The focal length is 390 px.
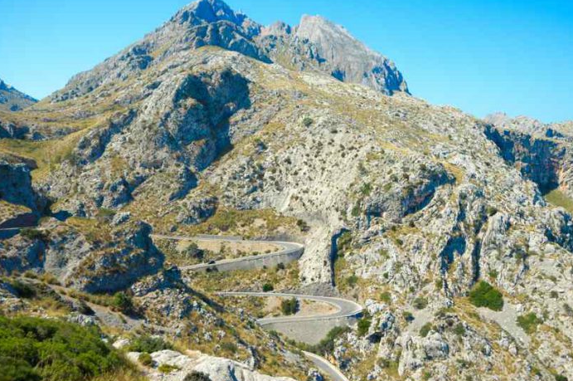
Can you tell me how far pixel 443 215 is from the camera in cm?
7688

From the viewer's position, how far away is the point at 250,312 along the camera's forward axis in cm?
6730

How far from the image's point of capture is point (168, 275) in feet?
138

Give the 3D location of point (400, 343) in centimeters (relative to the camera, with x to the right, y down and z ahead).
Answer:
(1777, 2385, 5922)

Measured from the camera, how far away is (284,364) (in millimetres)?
40197

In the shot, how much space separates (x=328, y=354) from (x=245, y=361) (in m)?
27.8

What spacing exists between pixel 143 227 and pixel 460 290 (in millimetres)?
54493

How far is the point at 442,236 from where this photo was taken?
241ft

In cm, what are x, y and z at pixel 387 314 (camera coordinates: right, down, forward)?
(1681, 2052, 6299)

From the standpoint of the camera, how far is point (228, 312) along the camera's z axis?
45281mm

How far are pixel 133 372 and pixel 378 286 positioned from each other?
206ft

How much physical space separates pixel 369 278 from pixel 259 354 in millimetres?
39090

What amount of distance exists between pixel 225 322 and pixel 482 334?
134 ft

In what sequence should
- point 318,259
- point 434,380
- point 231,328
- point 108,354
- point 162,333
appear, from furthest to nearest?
point 318,259
point 434,380
point 231,328
point 162,333
point 108,354

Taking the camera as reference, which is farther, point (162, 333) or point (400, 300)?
point (400, 300)

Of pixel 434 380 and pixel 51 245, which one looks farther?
pixel 434 380

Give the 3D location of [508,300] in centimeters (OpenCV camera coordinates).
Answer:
(3846, 1902, 6500)

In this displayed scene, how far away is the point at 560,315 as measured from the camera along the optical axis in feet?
194

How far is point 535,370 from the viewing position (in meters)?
52.4

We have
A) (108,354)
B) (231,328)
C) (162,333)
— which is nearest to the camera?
(108,354)

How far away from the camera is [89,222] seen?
170 ft

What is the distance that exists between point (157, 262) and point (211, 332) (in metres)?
10.1
